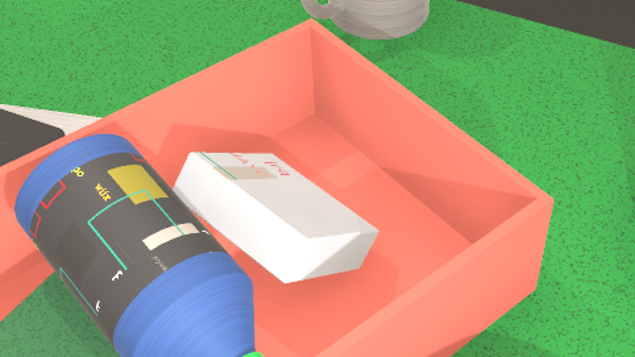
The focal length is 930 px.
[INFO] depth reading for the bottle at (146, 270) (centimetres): 42.6
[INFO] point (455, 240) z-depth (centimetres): 54.1
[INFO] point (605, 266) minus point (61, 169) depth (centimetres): 6.9
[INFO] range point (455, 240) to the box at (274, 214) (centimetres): 12.4
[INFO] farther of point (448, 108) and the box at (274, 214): point (448, 108)
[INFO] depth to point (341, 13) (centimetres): 68.0
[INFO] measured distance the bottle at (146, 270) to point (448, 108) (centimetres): 27.4
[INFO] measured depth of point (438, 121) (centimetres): 50.6
